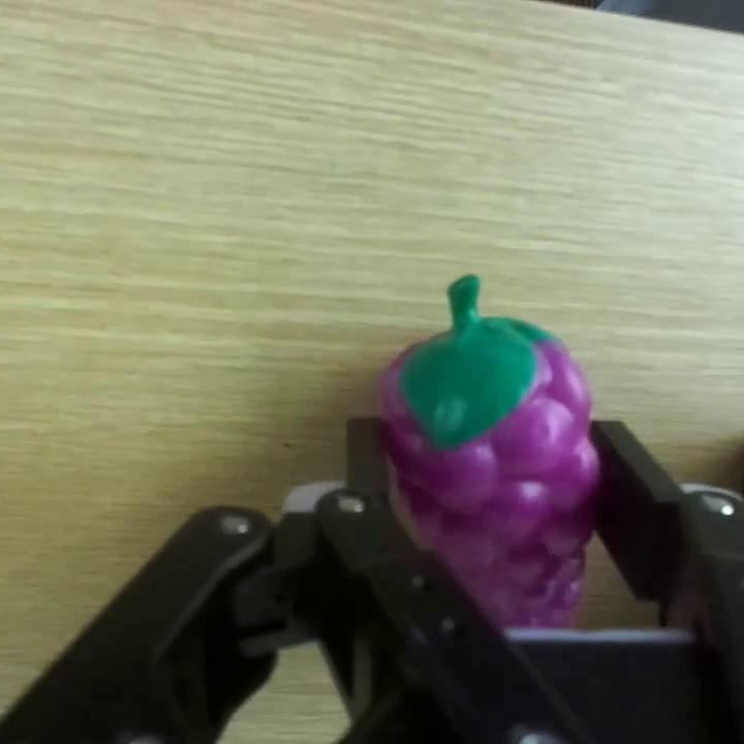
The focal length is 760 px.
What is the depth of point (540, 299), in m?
0.182
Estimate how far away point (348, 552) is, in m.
0.110
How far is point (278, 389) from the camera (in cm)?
17.4
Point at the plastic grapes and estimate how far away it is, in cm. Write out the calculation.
Pixel: (505, 491)
Endpoints: (392, 470), (591, 440)
Apparent span = √((591 - 392)² + (470 - 440)²) = 201 px
Real span ≈ 3.8 cm
Distance from the camera = focal length · real span / apparent span = 760 · 3.8 / 201 = 14.4 cm
